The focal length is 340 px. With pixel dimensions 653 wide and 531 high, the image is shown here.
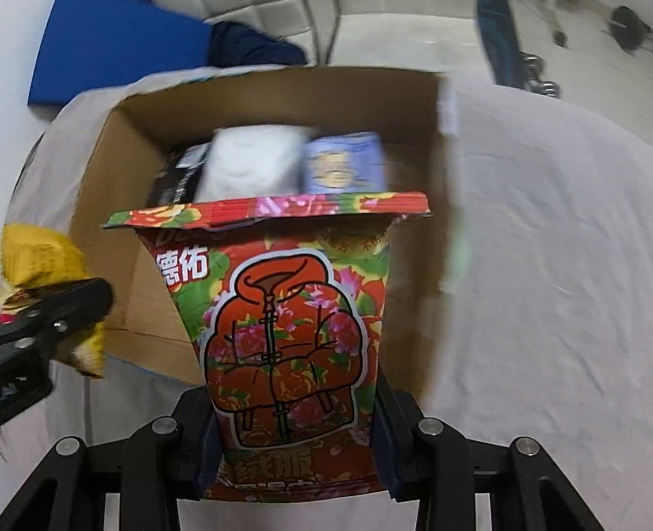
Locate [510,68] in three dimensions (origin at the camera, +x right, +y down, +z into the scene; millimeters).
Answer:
(715, -740, 966)

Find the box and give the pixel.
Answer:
[109,211]

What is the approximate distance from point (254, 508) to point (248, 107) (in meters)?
0.393

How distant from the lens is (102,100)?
1.320 feet

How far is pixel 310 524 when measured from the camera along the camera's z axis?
0.252 m

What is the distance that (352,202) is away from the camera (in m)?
0.073

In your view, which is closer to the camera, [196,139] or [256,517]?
[256,517]

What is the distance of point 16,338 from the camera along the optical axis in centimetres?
7.1

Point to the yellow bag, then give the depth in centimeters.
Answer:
(38, 260), 11.0 centimeters

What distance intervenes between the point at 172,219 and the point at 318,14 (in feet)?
3.336

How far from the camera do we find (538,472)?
5.4 centimetres

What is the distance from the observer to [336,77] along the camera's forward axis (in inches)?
9.45

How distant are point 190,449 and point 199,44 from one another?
0.890m

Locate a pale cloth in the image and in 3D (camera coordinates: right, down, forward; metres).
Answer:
(571, 260), at (0.244, -0.007, 0.266)

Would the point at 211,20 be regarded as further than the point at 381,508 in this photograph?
Yes

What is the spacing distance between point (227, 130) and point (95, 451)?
300 millimetres

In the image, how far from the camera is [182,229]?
0.246ft

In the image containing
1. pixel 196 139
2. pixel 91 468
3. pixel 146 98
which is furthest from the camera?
pixel 196 139

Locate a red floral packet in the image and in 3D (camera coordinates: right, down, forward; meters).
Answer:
(288,336), at (-0.009, 0.017, 0.081)

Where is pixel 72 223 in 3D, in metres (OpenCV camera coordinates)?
(-0.249, -0.044, 0.260)

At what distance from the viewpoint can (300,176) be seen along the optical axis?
0.981ft
